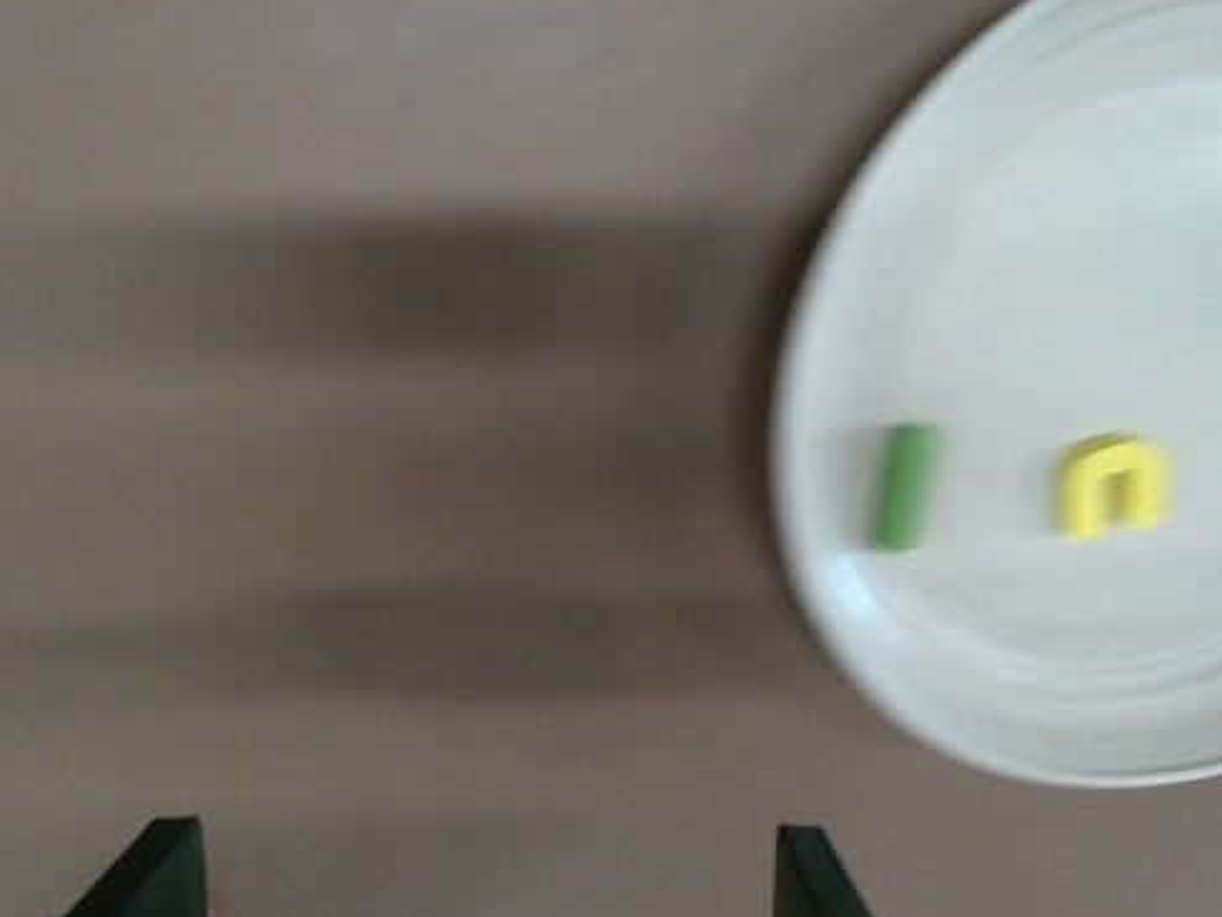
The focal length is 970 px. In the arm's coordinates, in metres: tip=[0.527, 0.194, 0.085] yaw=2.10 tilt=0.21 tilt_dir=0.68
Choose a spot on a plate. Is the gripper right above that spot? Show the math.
Plate: at (1083, 276)
Where the gripper would land: (504, 613)
Error right in the picture ≈ 0.136 m
Error up in the picture ≈ 0.084 m
Picture right, in the arm's axes = (cos(yaw), sin(yaw)) = (cos(2.10), sin(2.10)) = (-0.505, 0.863)
Picture up, in the arm's axes = (-sin(yaw), cos(yaw)) = (-0.863, -0.505)
Move = error right × picture right + error up × picture up = 0.136 × (-0.505, 0.863) + 0.084 × (-0.863, -0.505) = (-0.141, 0.075) m
Target = tip + move = (0.527, 0.194) + (-0.141, 0.075) = (0.386, 0.269) m
Distance to move = √((-0.141)² + 0.075²) = 0.160 m
Lined up (within 0.02 m)? 0.160 ≥ 0.02, so no
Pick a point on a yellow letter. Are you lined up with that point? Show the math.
Yellow letter: at (1115, 474)
Where the gripper would land: (504, 613)
Error right in the picture ≈ 0.150 m
Error up in the picture ≈ 0.036 m
Picture right, in the arm's axes = (cos(yaw), sin(yaw)) = (cos(2.10), sin(2.10)) = (-0.505, 0.863)
Picture up, in the arm's axes = (-sin(yaw), cos(yaw)) = (-0.863, -0.505)
Move = error right × picture right + error up × picture up = 0.150 × (-0.505, 0.863) + 0.036 × (-0.863, -0.505) = (-0.107, 0.111) m
Target = tip + move = (0.527, 0.194) + (-0.107, 0.111) = (0.420, 0.305) m
Distance to move = √((-0.107)² + 0.111²) = 0.154 m
Lined up (within 0.02 m)? 0.154 ≥ 0.02, so no
